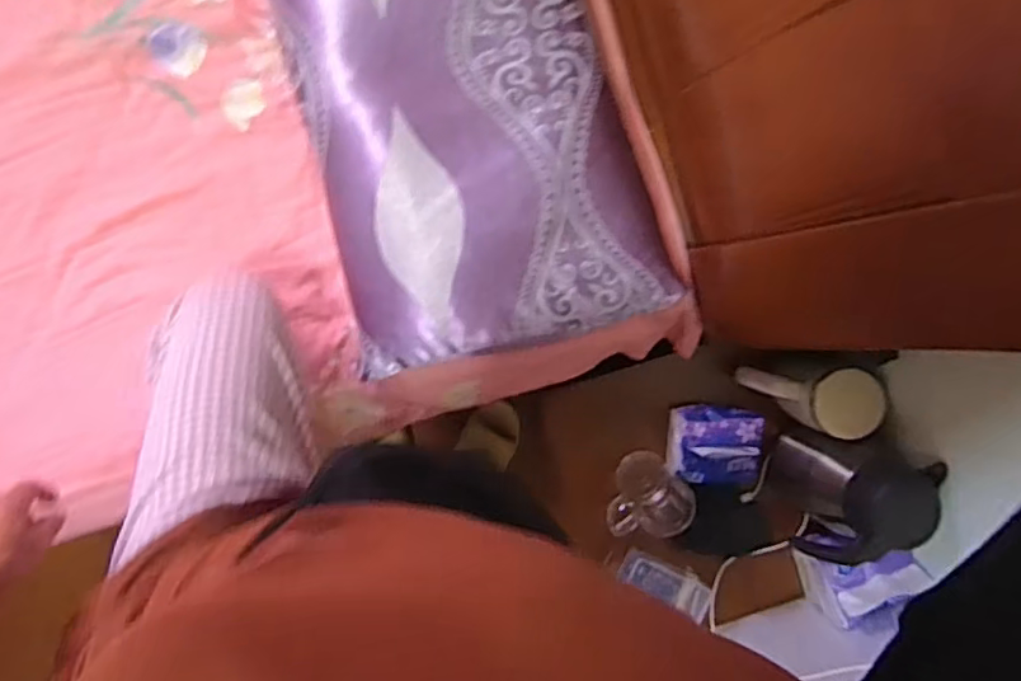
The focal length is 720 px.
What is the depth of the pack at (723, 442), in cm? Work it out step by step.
Edges: (667, 446), (764, 446)
Physical span ≈ 13.4 cm
Span in the image = 764 − 667 = 97 px
Depth = focal length × physical span ÷ span in the image = 720 × 13.4 ÷ 97 = 99.5 cm
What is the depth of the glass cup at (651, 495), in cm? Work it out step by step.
Edges: (607, 507), (696, 507)
Physical span ≈ 11.9 cm
Span in the image = 696 − 607 = 89 px
Depth = focal length × physical span ÷ span in the image = 720 × 11.9 ÷ 89 = 96.3 cm
